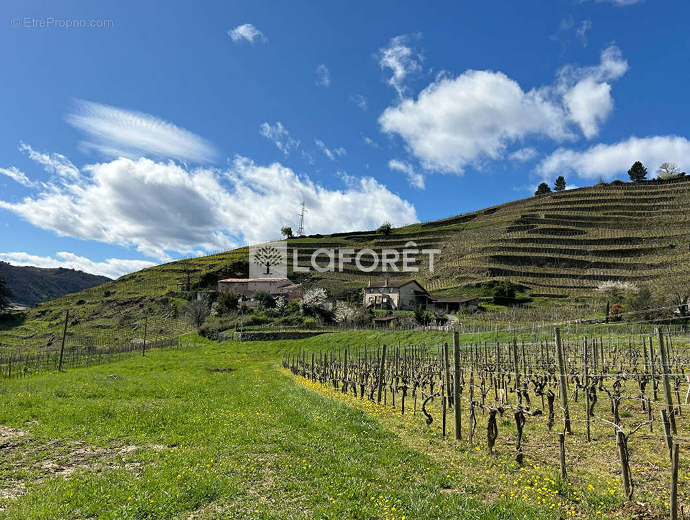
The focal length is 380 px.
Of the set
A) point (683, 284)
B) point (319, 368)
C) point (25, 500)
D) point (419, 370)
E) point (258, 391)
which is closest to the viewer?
point (25, 500)

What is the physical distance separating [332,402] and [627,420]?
9830 millimetres

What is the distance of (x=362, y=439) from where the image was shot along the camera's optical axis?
961 cm

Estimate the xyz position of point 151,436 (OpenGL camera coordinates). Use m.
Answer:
(-5.38, -4.89, -10.42)

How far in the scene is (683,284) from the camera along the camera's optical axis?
55.4 meters

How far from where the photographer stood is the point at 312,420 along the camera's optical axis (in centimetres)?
1171

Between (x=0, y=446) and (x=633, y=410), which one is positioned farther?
(x=633, y=410)

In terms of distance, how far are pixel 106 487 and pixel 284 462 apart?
3.30 meters

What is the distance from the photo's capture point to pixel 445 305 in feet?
232

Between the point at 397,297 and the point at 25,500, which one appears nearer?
the point at 25,500

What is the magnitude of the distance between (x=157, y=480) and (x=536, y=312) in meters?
55.4

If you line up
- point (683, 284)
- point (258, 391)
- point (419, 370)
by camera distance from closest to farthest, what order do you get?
point (258, 391) < point (419, 370) < point (683, 284)

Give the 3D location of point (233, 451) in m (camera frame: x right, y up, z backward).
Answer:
(-2.61, -4.47, -8.79)

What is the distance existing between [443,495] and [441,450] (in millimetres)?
2972

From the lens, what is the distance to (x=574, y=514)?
5777 millimetres

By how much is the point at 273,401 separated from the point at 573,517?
11422 millimetres

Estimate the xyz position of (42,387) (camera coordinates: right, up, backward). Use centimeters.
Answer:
(-1524, -643, -1894)

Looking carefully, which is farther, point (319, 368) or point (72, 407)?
point (319, 368)

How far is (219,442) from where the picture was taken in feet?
31.1

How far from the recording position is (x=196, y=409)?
1373cm

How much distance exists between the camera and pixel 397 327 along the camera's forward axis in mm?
49562

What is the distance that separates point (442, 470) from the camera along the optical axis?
7621mm

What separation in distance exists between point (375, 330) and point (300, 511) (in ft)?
129
